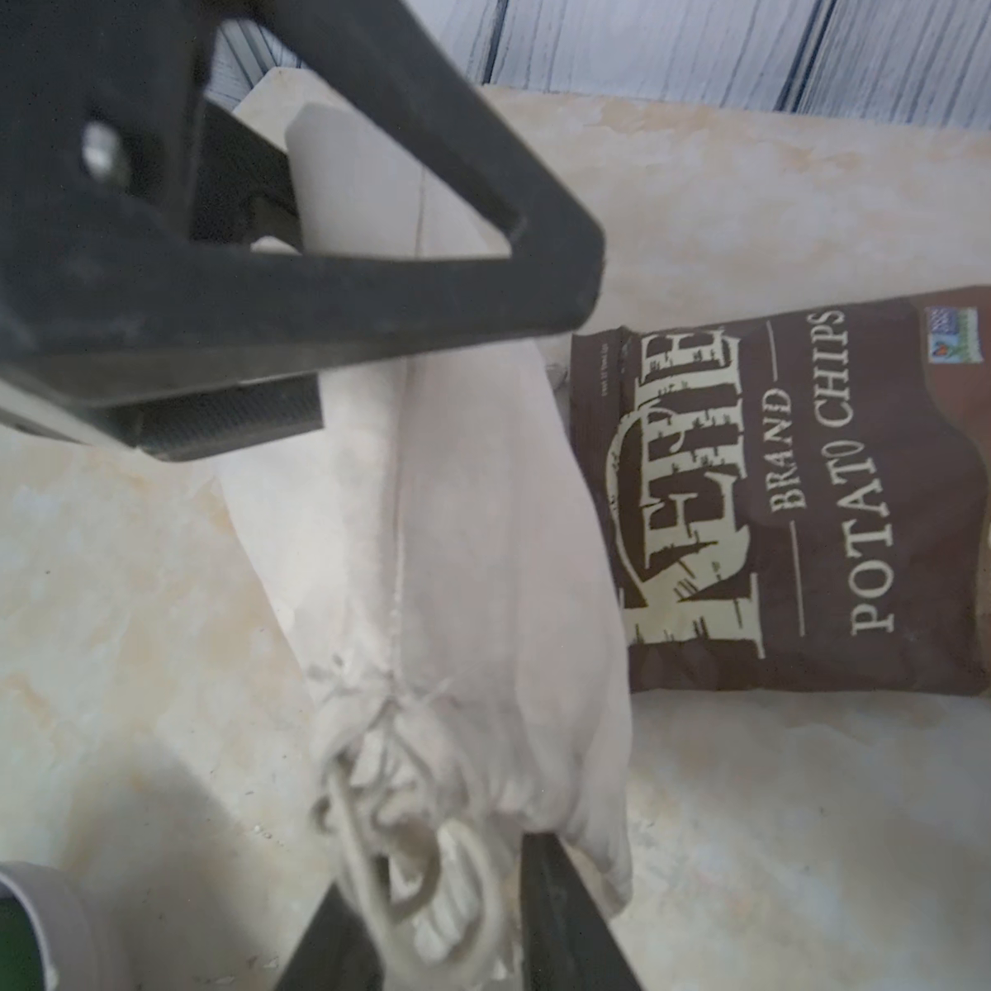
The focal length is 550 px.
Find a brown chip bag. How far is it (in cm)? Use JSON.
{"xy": [868, 479], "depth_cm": 18.7}
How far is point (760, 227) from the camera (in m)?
0.29
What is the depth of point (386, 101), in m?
0.07
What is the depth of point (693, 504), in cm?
21.0
